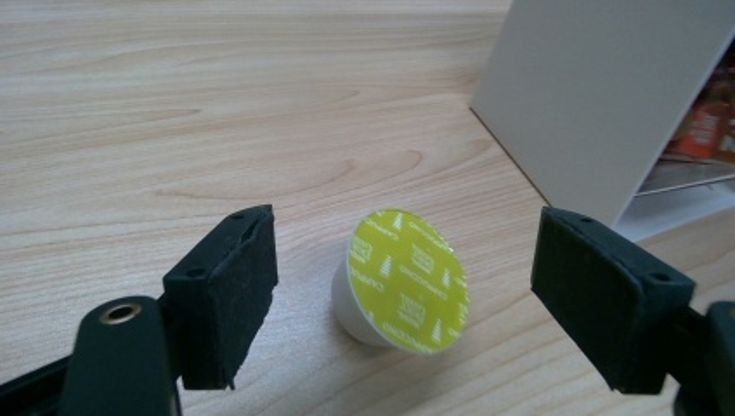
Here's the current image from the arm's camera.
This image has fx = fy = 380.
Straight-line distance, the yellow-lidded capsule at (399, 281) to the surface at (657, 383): 7.7 cm.
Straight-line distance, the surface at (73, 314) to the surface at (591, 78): 23.7 cm.
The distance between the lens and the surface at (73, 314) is 13.9 cm.
